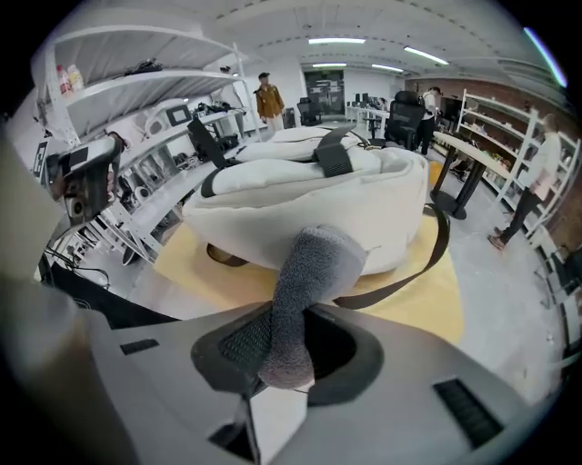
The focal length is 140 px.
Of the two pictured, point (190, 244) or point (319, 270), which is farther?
point (190, 244)

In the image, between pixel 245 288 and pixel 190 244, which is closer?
pixel 245 288

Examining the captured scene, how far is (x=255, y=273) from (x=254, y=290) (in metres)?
0.027

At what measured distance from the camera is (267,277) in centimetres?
20.4

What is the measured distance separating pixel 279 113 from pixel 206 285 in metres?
3.454

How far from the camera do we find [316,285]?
3.89 inches

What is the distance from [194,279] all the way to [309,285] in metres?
0.243

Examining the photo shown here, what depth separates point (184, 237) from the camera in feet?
1.038

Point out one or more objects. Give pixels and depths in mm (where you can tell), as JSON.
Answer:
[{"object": "backpack", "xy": [309, 195]}, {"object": "rolled grey cloth", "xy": [307, 273], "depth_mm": 98}, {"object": "loose black strap", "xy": [434, 259]}, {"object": "table", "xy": [418, 304]}]

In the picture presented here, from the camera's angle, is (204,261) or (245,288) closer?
(245,288)

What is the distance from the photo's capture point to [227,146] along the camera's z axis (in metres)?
1.261

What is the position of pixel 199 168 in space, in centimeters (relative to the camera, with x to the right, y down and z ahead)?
(-81.9, -61.0, 104.3)

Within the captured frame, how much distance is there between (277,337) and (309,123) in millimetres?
4576

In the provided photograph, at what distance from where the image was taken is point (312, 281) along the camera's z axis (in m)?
0.098

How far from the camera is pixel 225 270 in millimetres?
227

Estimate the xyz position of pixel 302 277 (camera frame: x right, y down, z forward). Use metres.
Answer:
(0.009, 0.031, 0.097)

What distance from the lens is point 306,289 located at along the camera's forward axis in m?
0.097

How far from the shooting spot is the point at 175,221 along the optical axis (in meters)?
1.162
